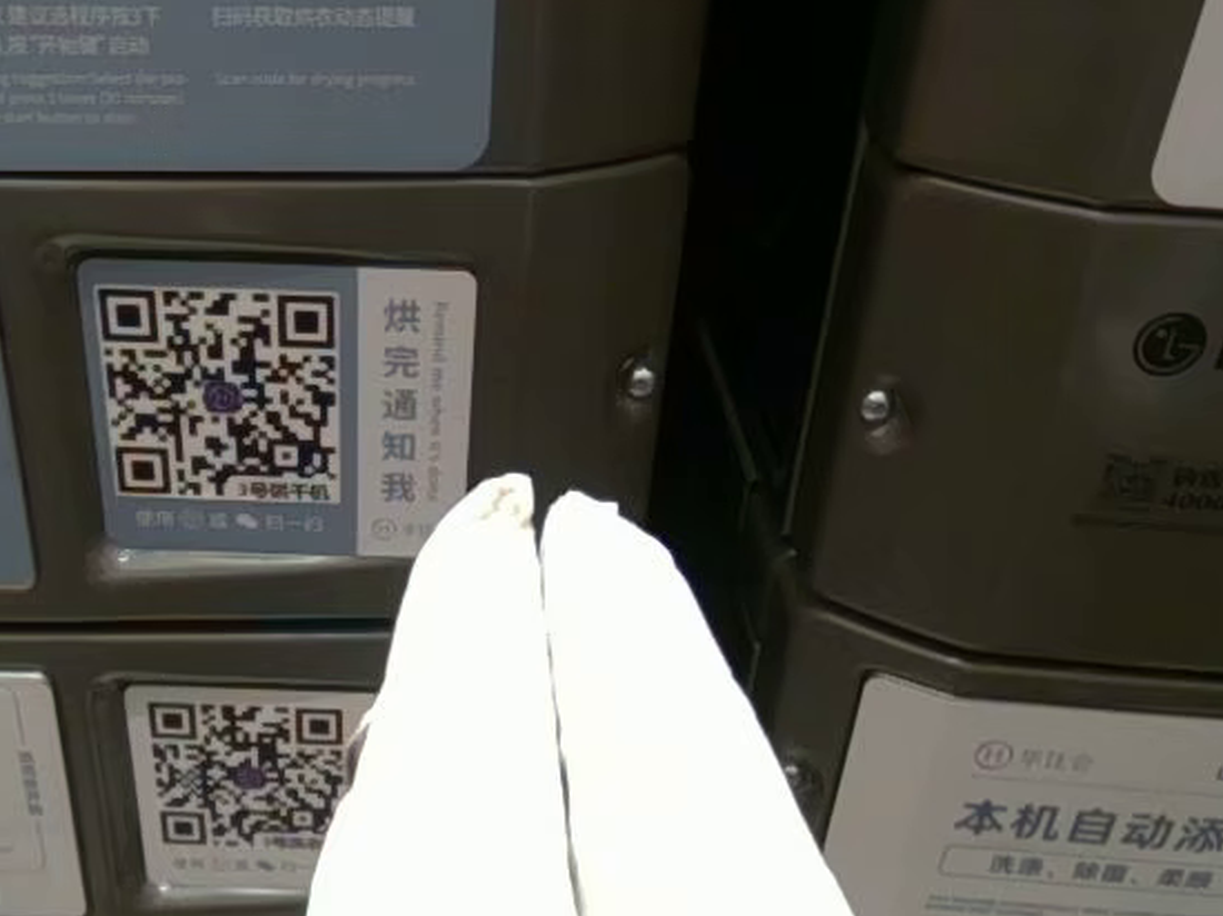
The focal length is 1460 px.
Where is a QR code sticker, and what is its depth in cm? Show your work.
Location: (219, 356)
Edges: (105, 390), (340, 397)
Span in the image = sqrt((340 - 105)^2 + (397 - 390)^2) = 235 px
Real span: about 6.2 cm
Depth = focal length * real span / span in the image = 1460 * 6.2 / 235 = 38.5 cm
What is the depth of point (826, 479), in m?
0.425
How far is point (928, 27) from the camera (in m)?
0.347
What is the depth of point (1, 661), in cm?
43.1
